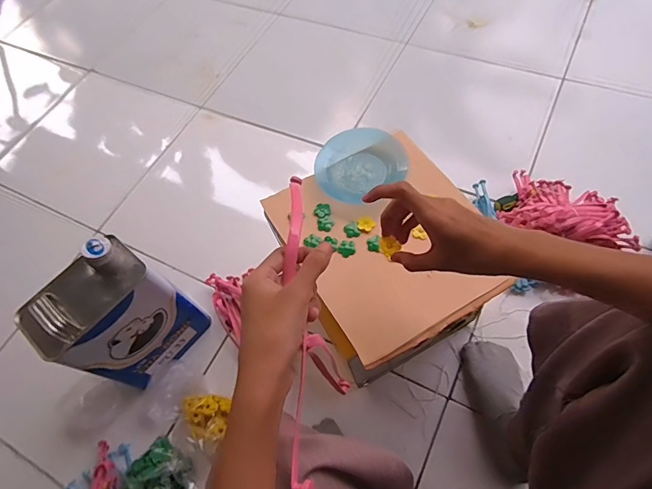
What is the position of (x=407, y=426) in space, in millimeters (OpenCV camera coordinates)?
(131, 293, 651)

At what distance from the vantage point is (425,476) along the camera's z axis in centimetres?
62.1

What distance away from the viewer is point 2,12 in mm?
1420

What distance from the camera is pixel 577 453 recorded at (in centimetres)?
35.7

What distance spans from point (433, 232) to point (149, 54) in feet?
3.920

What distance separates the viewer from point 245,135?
3.181ft

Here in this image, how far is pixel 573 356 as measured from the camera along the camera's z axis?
43.1 centimetres

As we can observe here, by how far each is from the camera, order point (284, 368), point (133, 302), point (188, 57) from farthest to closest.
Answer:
point (188, 57) → point (133, 302) → point (284, 368)

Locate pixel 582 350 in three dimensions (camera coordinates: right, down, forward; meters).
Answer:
(0.271, 0.112, 0.421)

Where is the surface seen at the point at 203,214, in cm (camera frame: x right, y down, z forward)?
(-28.8, -7.2, 96.9)

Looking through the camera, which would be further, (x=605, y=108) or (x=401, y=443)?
(x=605, y=108)

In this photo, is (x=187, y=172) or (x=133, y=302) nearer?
(x=133, y=302)

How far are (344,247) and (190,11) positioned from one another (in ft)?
3.556

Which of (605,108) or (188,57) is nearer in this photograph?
(605,108)

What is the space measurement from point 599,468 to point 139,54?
1402 millimetres

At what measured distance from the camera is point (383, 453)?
341mm

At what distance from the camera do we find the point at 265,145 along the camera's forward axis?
38.00 inches

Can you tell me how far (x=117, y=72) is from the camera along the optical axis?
1.210 meters

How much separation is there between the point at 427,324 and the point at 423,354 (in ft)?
0.652

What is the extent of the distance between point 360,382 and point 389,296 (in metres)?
0.217

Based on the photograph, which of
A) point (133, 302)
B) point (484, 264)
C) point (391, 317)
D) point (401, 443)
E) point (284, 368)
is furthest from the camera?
point (401, 443)

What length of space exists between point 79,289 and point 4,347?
0.435 metres

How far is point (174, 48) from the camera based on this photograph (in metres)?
1.200
